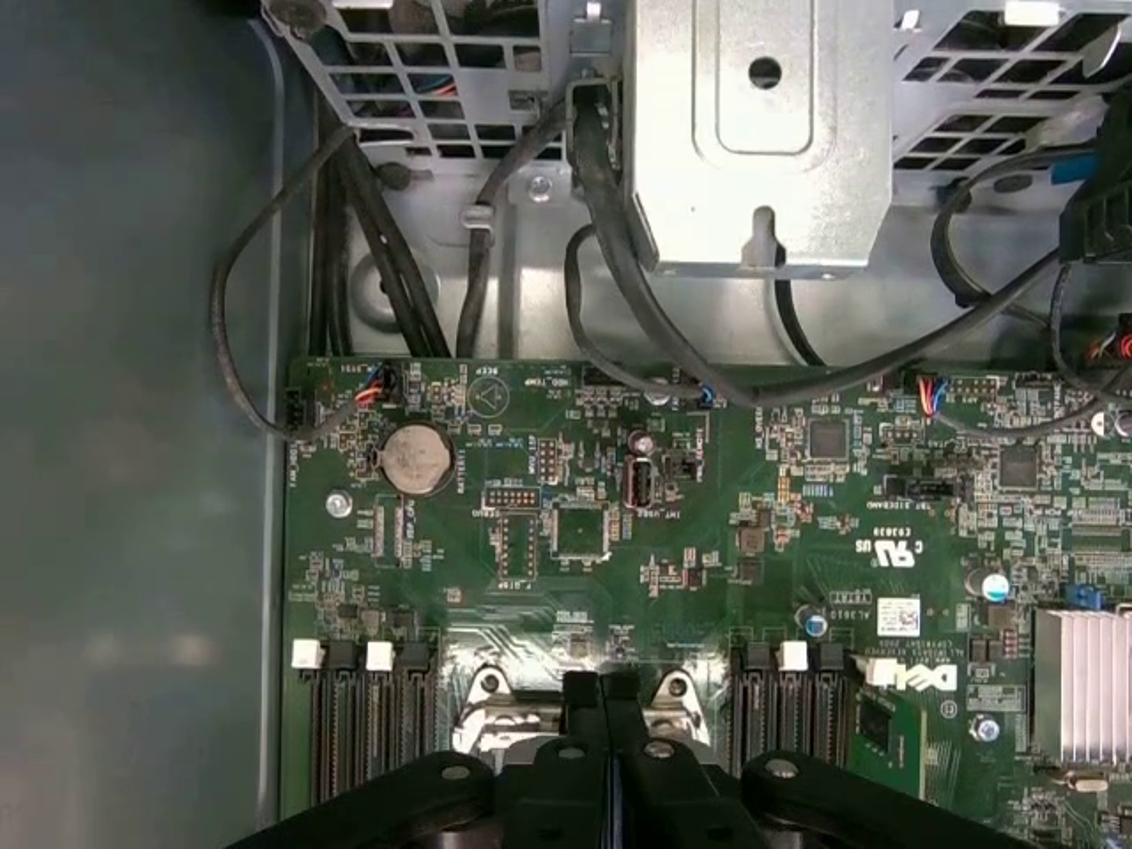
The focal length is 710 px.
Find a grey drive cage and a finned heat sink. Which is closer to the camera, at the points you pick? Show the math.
Grey drive cage: at (763, 142), depth ≈ 12.9 cm
Finned heat sink: at (1081, 681), depth ≈ 19.9 cm
Depths: 12.9 < 19.9
Closer: grey drive cage
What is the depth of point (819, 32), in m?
0.13
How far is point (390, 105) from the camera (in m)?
0.18
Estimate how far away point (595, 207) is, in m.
0.14
